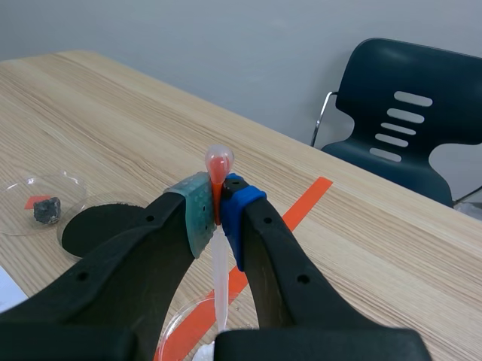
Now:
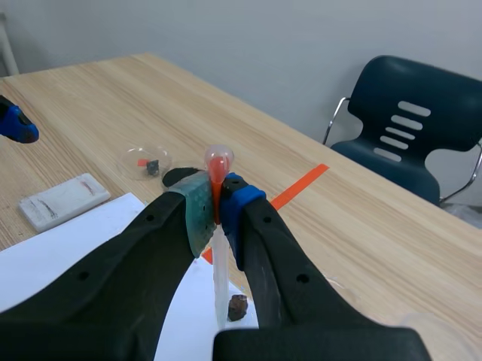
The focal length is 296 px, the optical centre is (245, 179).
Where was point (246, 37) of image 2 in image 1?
[207, 28]
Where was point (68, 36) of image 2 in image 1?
out of view
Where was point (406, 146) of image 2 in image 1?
[406, 143]
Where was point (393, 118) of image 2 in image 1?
[389, 112]
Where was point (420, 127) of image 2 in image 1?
[421, 120]
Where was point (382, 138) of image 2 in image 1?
[377, 136]
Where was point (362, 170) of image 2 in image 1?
[379, 182]
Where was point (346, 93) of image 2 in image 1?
[333, 87]
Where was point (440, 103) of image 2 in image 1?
[443, 90]
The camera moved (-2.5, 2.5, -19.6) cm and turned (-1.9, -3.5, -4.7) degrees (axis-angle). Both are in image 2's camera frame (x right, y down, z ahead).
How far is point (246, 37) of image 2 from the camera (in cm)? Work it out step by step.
Match in image 1: (207, 28)
Lens distortion: small
With the camera's turn undone = (207, 28) rotated by (1.9, 3.5, 4.7) degrees = (238, 14)
Parallax in y = 14 - 37 = -23 px
Pixels from centre = 14 - 179 = -165 px
Depth = (focal length * move down - pixels from centre * move ahead) / parallax = (296 * 2.5 - (-165) * (-19.6)) / (-23) = (740 - 3234) / (-23) = -2494 / (-23) = 108.4 cm
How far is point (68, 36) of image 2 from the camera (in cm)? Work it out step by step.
Match in image 1: out of view, so can't triangulate
Estimated depth: about 116.2 cm
